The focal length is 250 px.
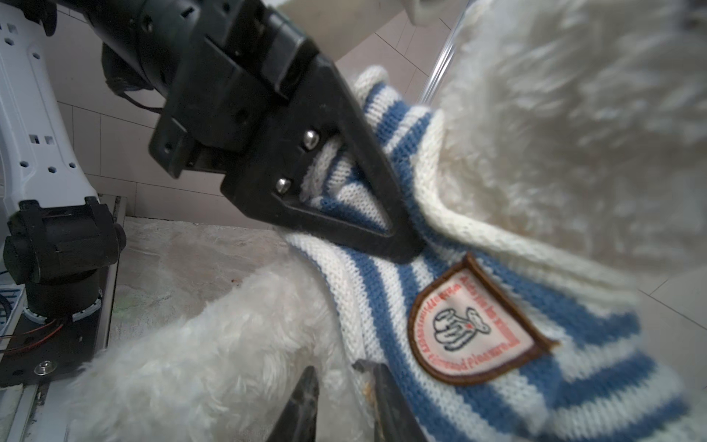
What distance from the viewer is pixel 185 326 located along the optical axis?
0.379ft

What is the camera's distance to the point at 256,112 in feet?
0.32

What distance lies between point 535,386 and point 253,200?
116 mm

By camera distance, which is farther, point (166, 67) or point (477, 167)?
point (166, 67)

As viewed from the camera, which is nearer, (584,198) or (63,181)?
(584,198)

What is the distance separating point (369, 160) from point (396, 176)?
0.040 ft

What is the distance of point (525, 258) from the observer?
7.3 centimetres

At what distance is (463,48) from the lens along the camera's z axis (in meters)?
0.08

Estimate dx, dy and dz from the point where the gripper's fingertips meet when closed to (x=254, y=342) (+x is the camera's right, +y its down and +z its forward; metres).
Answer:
(-0.036, -0.008, 0.014)

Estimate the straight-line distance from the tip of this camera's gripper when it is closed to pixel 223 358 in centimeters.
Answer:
5.1

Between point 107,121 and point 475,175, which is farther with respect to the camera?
point 107,121

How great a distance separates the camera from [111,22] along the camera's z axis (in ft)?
0.39

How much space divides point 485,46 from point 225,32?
0.08 metres

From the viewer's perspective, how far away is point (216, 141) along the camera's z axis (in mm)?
94

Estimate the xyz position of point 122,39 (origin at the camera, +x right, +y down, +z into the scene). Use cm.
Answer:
(-10.4, -8.9, 11.9)

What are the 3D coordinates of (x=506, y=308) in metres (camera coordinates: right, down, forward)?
(0.051, 0.020, 0.076)

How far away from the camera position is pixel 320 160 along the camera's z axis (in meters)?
0.11

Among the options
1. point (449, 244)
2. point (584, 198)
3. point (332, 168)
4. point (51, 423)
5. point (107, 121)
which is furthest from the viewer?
point (107, 121)

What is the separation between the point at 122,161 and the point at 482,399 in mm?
713

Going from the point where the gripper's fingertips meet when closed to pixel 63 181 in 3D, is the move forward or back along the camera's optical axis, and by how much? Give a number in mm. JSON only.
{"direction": "forward", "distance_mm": 168}

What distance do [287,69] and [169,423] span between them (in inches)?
5.33

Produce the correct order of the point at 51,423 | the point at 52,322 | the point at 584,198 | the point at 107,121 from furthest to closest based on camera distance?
1. the point at 107,121
2. the point at 52,322
3. the point at 51,423
4. the point at 584,198

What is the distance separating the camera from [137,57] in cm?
11.9

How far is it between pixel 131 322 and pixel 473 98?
47.3 centimetres

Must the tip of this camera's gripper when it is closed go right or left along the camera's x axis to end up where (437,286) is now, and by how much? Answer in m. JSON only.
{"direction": "right", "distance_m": 0.035}

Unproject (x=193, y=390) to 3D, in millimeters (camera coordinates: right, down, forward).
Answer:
(-61, 59, 103)

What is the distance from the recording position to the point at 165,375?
103 mm
